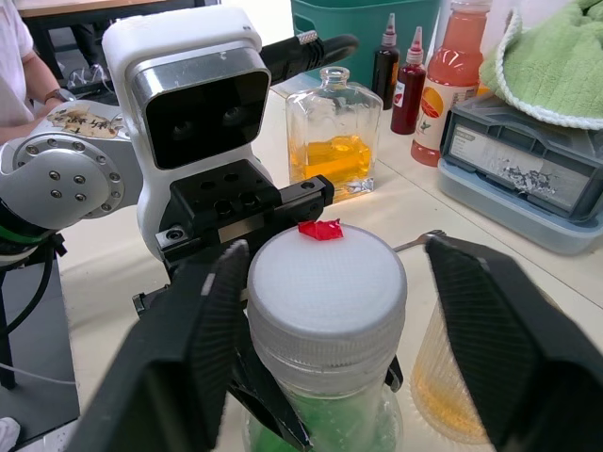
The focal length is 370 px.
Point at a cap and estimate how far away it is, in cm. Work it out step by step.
Position in the image: (325, 282)
Edge pixels: (248, 309), (404, 309)
Apparent span = 404 − 248 = 156 px
Real span ≈ 3.9 cm
Depth = focal length × real span ÷ apparent span = 370 × 3.9 ÷ 156 = 9.2 cm
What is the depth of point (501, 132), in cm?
37.1
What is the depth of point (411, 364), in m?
0.27
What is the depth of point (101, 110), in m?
0.21
